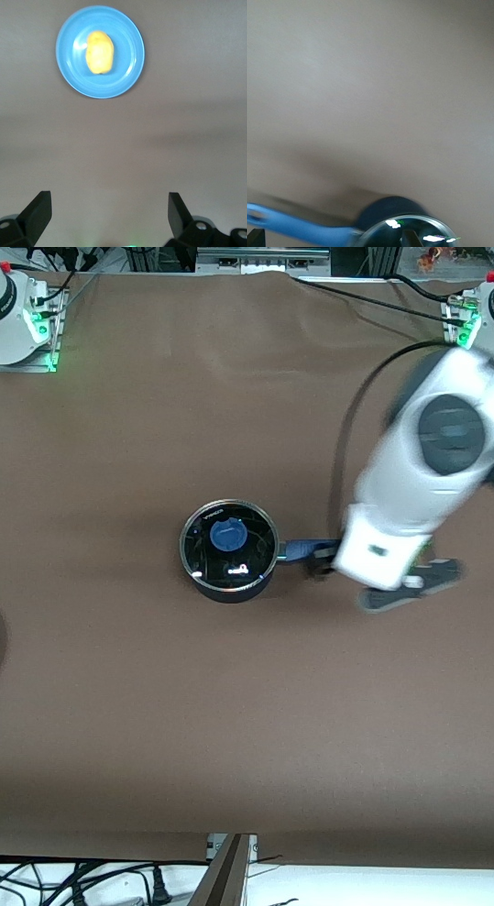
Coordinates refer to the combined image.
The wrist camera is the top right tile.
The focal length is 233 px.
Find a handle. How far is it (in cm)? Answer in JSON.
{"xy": [294, 226], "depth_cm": 33.1}
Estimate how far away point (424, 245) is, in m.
0.352
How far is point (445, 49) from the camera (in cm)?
38.5
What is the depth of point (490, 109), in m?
0.411
